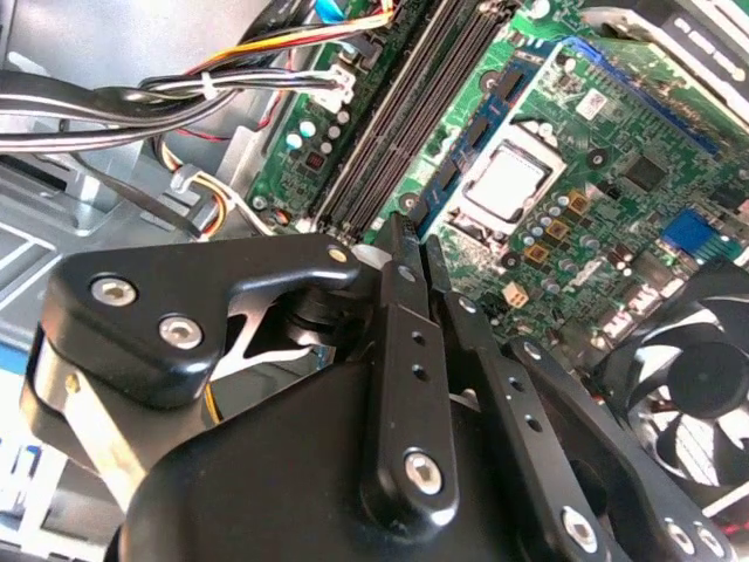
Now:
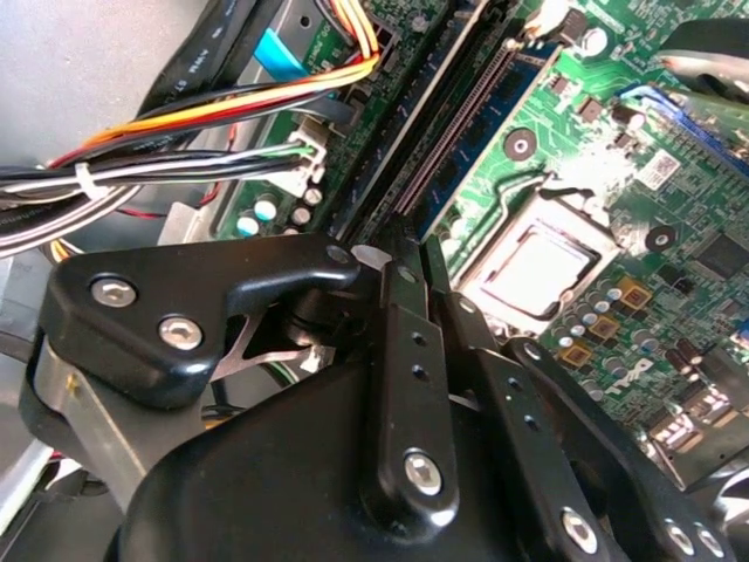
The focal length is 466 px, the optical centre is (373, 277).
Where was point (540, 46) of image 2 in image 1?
[502, 8]
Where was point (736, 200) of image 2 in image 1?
[650, 129]
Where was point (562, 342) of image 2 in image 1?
[526, 241]
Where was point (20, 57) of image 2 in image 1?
[134, 17]
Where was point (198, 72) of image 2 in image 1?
[283, 13]
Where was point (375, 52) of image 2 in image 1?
[390, 8]
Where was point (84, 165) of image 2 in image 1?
[207, 73]
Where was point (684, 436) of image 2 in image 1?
[624, 327]
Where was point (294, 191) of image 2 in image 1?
[331, 108]
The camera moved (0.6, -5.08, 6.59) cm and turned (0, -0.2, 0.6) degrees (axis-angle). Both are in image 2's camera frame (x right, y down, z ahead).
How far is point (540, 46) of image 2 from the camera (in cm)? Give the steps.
Match in image 1: (502, 8)
Lens distortion: small
Corrected for the turn = (502, 8) rotated by (0, 0.2, -0.6) degrees = (501, 6)
Parallax in y = 6 - 46 = -40 px
Pixels from centre = 6 - 277 = -271 px
Depth = (focal length * move down - pixels from centre * move ahead) / parallax = (466 * (-5.08) - (-271) * 6.59) / (-40) = (-2367.28 - (-1785.89)) / (-40) = -581.39 / (-40) = 14.5 cm
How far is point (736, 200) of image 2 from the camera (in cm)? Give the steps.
Match in image 1: (650, 129)
Lens distortion: small
Corrected for the turn = (650, 129) rotated by (0, 0.2, -0.6) degrees = (651, 126)
Parallax in x = 651 - 736 = -85 px
Pixels from centre = 651 - 373 = 278 px
Depth = (focal length * move right - pixels from centre * move ahead) / parallax = (466 * 0.6 - 278 * 6.59) / (-85) = (279.6 - 1832.02) / (-85) = -1552.42 / (-85) = 18.3 cm
